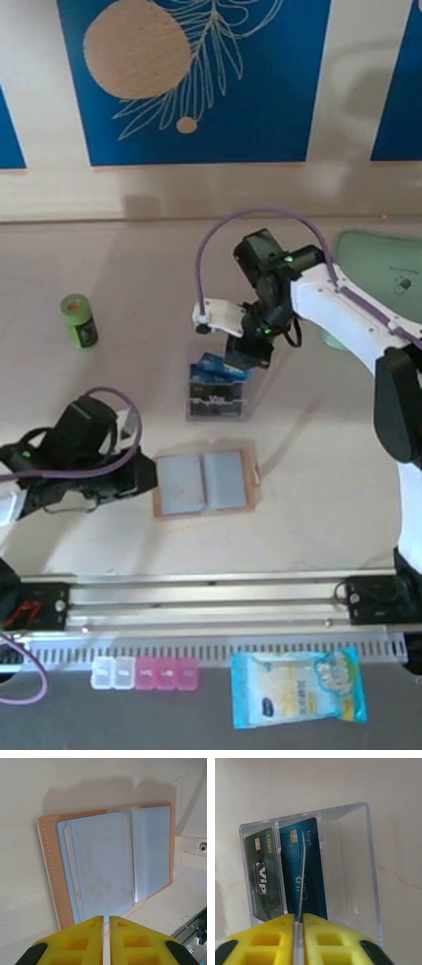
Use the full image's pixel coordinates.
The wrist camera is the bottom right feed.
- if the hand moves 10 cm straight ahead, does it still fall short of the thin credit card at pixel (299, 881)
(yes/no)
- No
